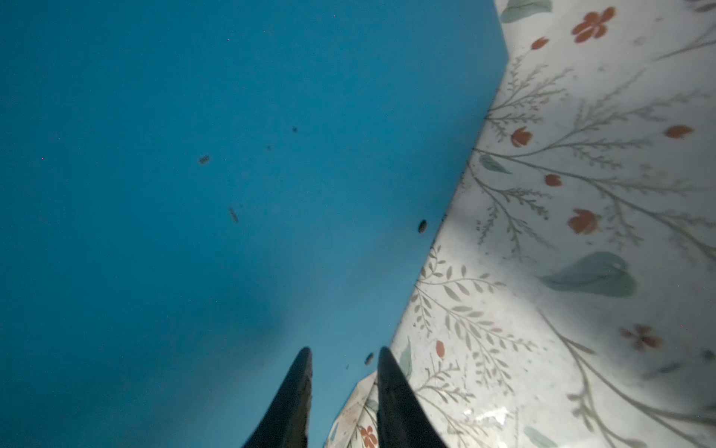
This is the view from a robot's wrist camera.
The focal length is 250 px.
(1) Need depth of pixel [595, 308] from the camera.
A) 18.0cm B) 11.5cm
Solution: B)
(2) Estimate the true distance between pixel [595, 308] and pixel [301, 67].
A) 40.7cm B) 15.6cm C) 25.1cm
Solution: B)
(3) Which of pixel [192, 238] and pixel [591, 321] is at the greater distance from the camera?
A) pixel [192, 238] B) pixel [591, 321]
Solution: B)
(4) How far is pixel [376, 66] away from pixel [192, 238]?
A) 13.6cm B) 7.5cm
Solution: B)
